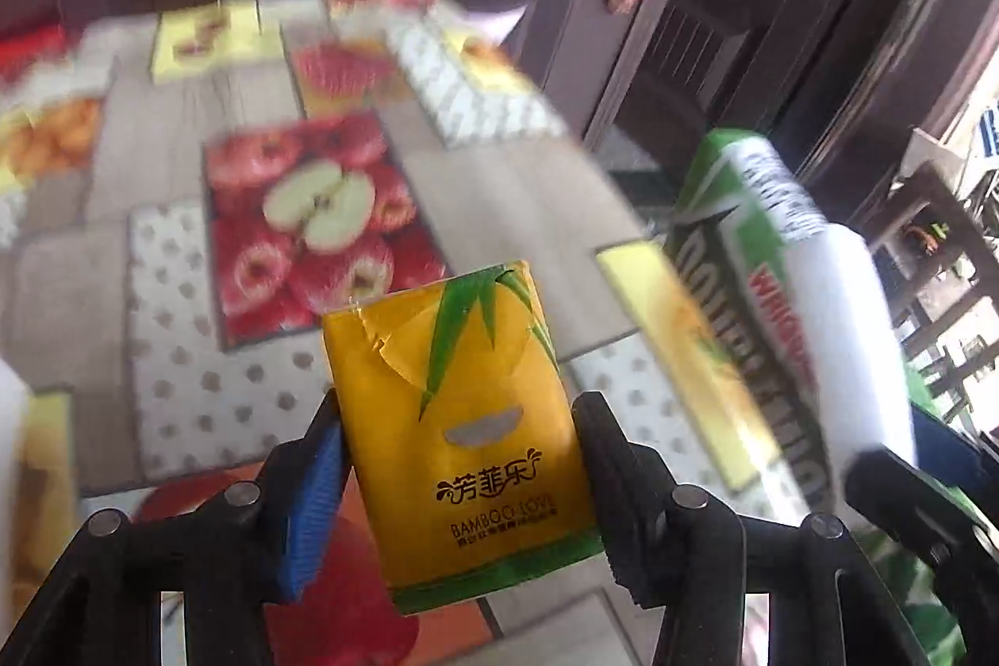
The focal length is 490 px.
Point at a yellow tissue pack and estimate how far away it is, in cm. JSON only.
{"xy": [458, 421], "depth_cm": 10.1}
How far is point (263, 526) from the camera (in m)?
0.070
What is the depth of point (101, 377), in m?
0.186
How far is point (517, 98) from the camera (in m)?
0.362
